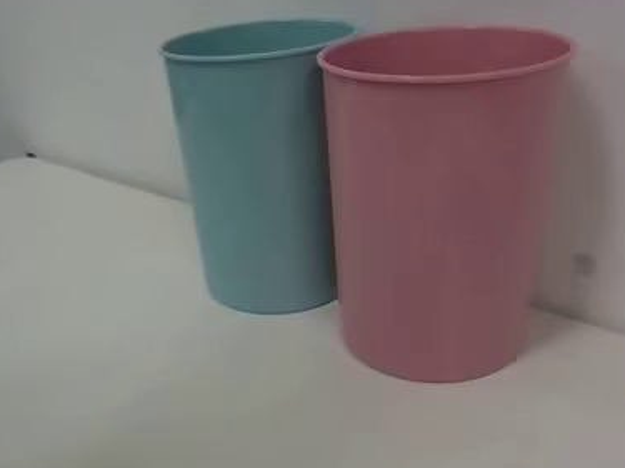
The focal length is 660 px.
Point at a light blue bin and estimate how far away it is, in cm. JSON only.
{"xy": [254, 169], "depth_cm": 51.3}
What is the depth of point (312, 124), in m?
0.497
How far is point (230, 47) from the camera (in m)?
0.594
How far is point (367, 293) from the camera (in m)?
0.480
